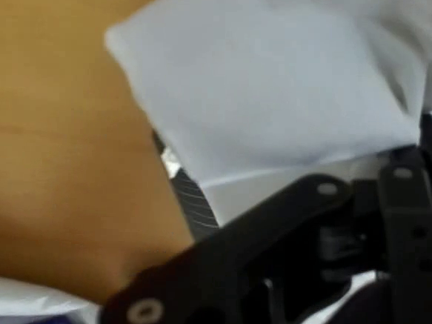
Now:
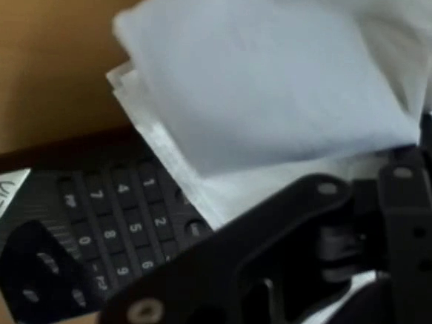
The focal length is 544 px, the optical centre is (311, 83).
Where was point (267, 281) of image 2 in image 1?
on the gripper
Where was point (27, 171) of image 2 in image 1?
moved
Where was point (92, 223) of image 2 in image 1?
moved
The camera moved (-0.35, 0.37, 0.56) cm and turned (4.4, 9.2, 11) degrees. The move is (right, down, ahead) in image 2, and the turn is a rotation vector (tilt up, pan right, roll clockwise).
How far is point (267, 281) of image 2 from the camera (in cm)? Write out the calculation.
Same point in image 1: it moves with the camera, so can't triangulate
Depth by eye ≈ 9.9 cm
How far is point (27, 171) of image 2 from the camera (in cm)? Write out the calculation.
Same point in image 1: it moved, so can't triangulate
Depth by eye ≈ 16.2 cm
